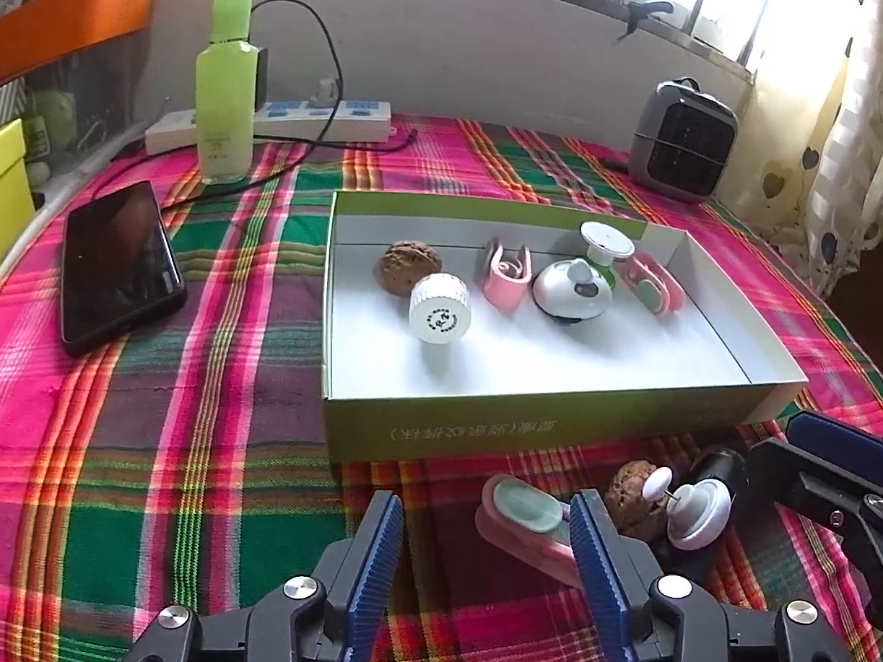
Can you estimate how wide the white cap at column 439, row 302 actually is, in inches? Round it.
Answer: ~1 in
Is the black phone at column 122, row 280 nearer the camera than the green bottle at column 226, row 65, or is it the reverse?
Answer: The black phone
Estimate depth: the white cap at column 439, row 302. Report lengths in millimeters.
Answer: ~183 mm
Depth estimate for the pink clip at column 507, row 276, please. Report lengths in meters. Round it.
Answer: ~0.22 m
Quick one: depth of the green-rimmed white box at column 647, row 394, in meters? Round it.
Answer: ~0.16 m
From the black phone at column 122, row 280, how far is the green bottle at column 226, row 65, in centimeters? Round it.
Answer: ~17 cm
